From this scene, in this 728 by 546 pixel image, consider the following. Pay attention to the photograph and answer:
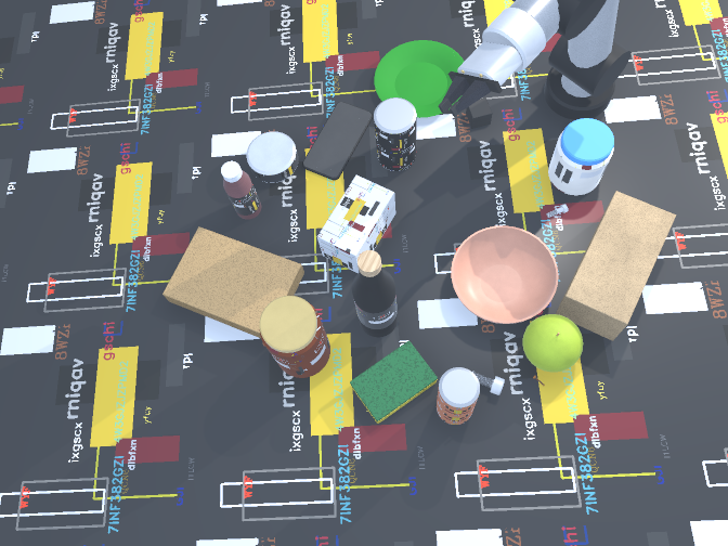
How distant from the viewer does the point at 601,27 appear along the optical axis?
3.283 ft

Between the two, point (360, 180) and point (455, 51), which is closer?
point (360, 180)

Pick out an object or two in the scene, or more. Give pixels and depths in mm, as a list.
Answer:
- box [356, 222]: 1089 mm
- bolt [492, 382]: 1041 mm
- cube [479, 114]: 1195 mm
- sponge [393, 381]: 1045 mm

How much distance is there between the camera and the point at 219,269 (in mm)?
1119

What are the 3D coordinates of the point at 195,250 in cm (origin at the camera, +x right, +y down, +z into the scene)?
(-27.1, -3.6, 113.4)

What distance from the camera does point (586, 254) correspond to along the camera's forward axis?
1038 millimetres

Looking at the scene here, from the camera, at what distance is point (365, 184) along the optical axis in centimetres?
111.3

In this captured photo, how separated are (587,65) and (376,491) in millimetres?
712

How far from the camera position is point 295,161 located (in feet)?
3.935

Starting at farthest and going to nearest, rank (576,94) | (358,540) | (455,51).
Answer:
(455,51) > (576,94) > (358,540)

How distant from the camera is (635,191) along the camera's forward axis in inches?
45.66

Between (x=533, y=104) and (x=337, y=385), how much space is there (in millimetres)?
586

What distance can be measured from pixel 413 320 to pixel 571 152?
13.55 inches

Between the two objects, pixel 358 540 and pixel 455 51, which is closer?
pixel 358 540

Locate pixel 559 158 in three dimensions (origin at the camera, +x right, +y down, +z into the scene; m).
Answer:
(0.298, -0.175, 1.102)

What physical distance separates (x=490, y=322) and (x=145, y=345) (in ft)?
1.773

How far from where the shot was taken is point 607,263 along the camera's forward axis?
1.030 metres

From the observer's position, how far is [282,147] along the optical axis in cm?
119.6
